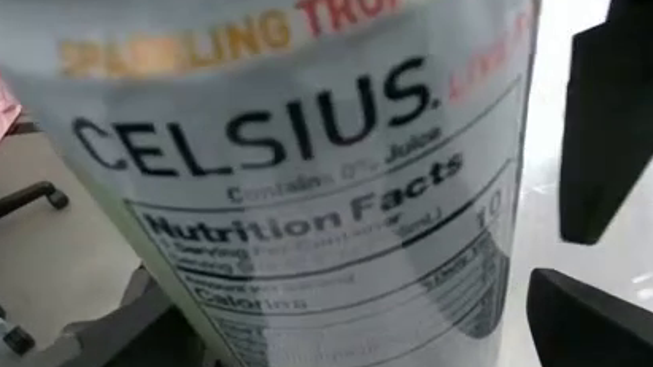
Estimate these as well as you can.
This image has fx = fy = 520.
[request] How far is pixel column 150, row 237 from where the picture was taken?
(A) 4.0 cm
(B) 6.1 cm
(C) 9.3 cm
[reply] B
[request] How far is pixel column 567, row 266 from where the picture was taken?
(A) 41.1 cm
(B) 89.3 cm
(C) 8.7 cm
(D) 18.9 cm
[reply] D
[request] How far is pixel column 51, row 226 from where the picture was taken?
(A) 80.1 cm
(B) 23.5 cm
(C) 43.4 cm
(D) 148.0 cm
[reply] D
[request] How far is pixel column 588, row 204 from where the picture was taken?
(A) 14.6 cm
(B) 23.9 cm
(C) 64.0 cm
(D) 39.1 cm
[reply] A
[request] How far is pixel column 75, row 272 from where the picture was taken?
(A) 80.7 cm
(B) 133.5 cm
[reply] B
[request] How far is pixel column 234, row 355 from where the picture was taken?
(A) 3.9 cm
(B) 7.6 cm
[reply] B
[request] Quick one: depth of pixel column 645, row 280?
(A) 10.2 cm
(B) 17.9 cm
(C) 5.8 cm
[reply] B
